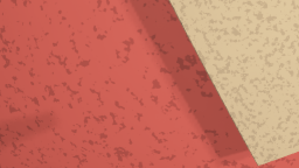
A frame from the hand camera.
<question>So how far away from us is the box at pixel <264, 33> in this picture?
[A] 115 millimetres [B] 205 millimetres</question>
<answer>[B]</answer>
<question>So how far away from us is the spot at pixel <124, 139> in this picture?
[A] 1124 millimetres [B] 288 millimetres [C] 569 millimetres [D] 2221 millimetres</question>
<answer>[B]</answer>
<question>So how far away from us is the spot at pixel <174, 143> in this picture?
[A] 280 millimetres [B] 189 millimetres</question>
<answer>[A]</answer>
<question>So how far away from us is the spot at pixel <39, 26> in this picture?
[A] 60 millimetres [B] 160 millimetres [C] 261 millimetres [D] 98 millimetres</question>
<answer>[C]</answer>
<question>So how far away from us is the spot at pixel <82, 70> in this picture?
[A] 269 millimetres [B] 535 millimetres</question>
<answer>[A]</answer>
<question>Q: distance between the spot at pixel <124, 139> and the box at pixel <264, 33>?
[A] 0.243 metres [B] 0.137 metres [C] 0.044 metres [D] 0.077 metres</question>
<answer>[B]</answer>
